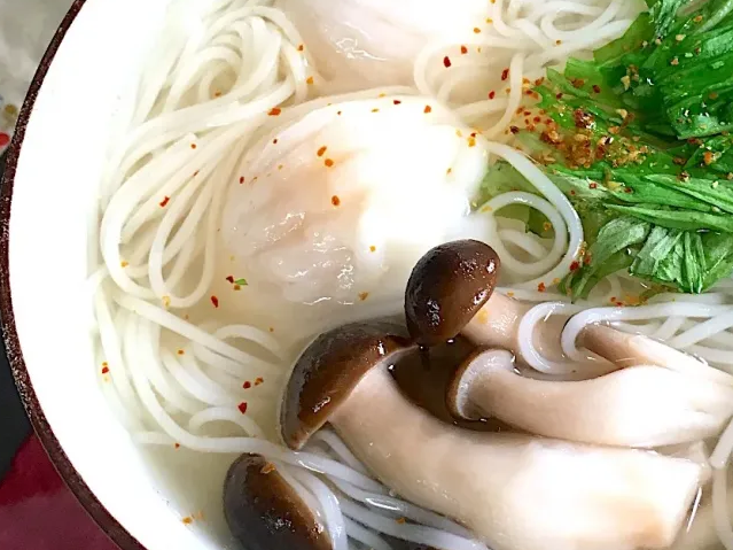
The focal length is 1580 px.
How far away does the shimeji mushroom cluster sit from the point where this was shot? Answer in metres. Round it. Just the number.

0.23

In this picture, how far from the camera is the mushroom cap near x=333, y=374? Answer in metres. Round it. Just the number.

0.23

How far does the shimeji mushroom cluster near x=497, y=452 sit from the surface at x=499, y=512? Answer in metres. Round it. Just the number.

0.01

I'd like to know which is nearer the camera: the brown mushroom near x=490, y=465 or the surface at x=561, y=6.

brown mushroom near x=490, y=465

